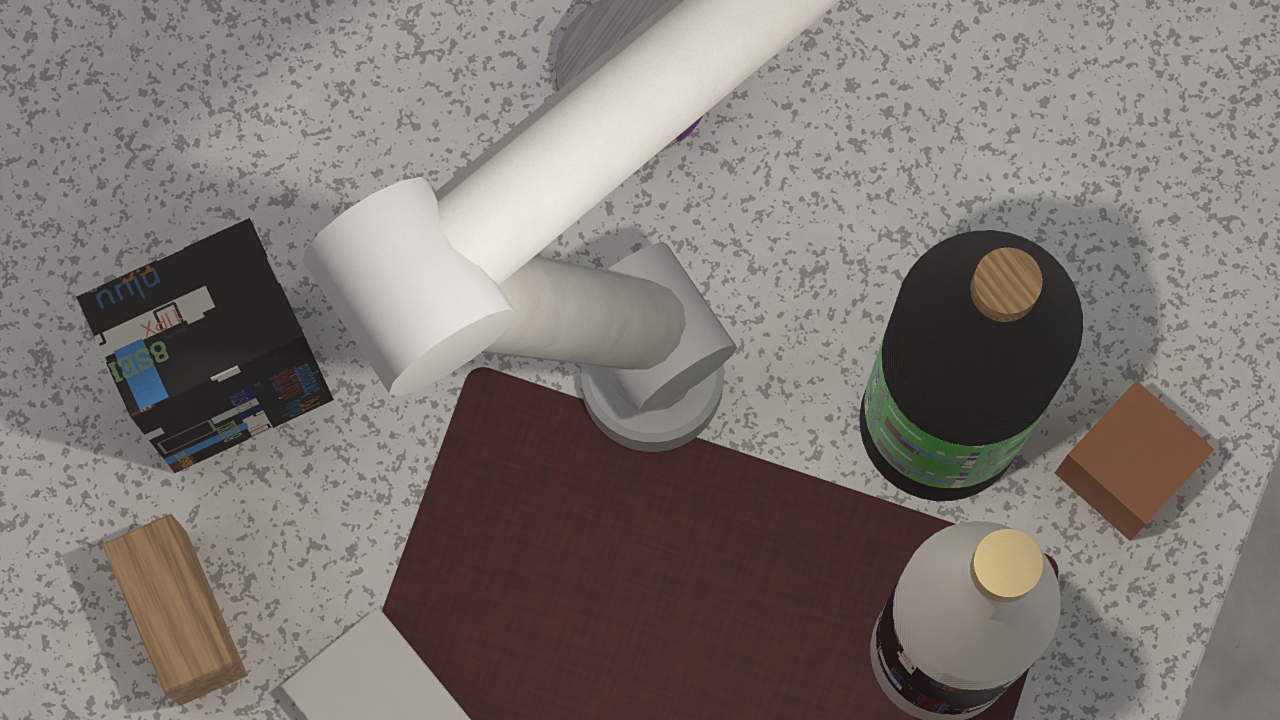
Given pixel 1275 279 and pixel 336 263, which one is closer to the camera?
pixel 336 263

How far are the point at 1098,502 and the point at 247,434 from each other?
453 millimetres

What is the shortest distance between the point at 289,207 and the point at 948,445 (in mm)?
406

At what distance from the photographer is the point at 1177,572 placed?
1666mm

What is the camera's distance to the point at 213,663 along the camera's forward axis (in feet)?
5.24

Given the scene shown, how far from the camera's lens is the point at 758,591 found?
1.66 metres

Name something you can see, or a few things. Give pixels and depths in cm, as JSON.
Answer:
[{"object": "box", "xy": [205, 347], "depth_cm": 153.5}, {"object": "bottle", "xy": [965, 621], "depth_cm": 142.9}]

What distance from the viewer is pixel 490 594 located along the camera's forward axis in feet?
5.45

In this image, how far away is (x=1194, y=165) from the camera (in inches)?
67.52

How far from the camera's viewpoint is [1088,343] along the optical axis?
1.69 meters

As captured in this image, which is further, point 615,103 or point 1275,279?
point 1275,279

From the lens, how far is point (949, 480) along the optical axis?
161.4 cm

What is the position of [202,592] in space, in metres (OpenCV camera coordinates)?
(-0.224, 0.119, 1.605)

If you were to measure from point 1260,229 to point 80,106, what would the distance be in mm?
649

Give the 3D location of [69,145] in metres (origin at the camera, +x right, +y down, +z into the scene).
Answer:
(-0.312, -0.117, 1.717)

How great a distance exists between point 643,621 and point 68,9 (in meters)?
0.47

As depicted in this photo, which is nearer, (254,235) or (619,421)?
(254,235)

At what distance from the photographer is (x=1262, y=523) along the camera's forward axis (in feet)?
8.06
